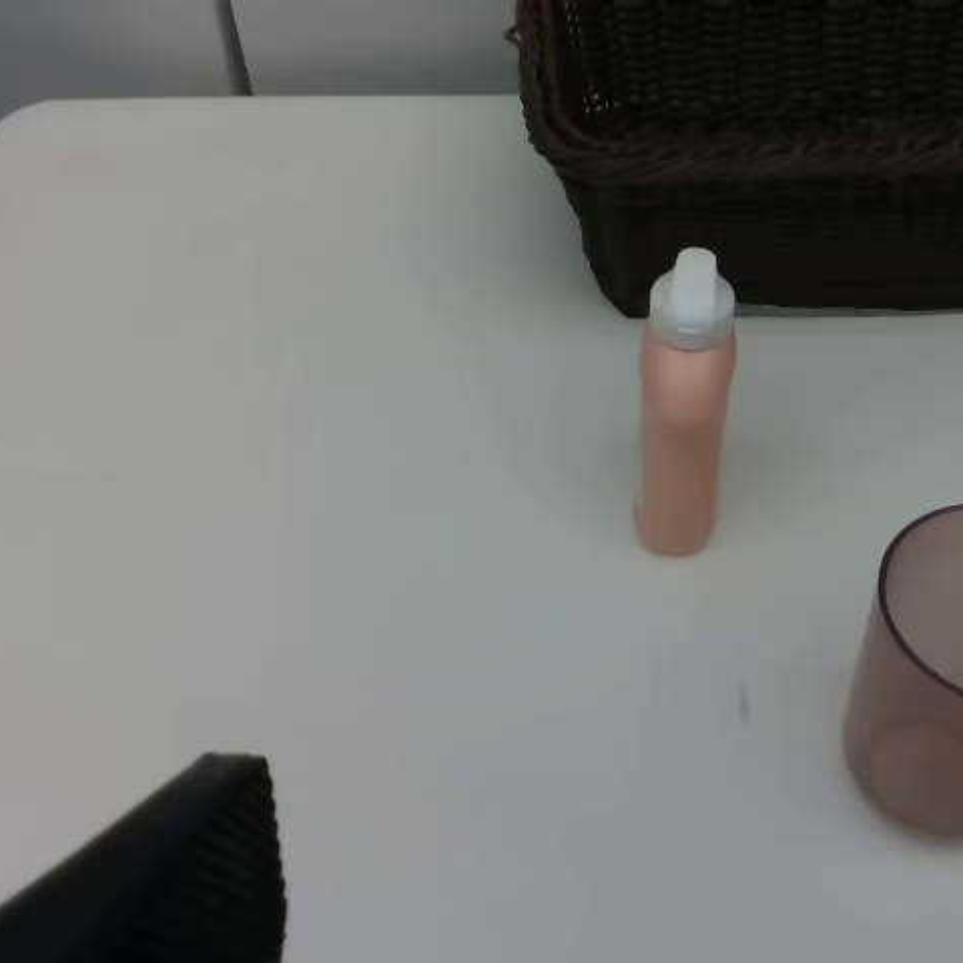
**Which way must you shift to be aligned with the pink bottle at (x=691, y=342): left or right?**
For the pink bottle at (x=691, y=342), it's right.

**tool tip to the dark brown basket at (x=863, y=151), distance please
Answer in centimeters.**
Around 39.2 centimetres to the dark brown basket at (x=863, y=151).

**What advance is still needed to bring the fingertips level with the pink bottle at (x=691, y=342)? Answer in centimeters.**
Something like 28.2 centimetres.

